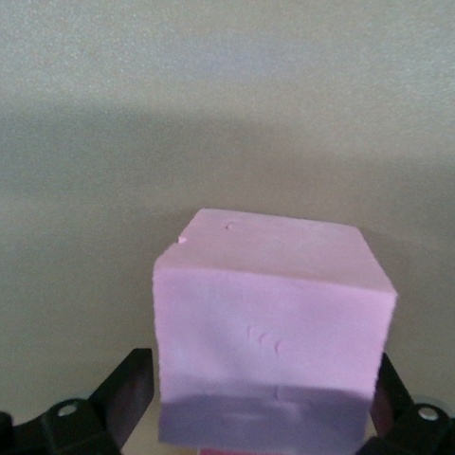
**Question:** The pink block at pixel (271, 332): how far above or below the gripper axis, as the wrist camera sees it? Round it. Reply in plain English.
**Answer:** The up/down move of the end effector in its own frame that lines it up with the pink block at pixel (271, 332) is 4 centimeters up.

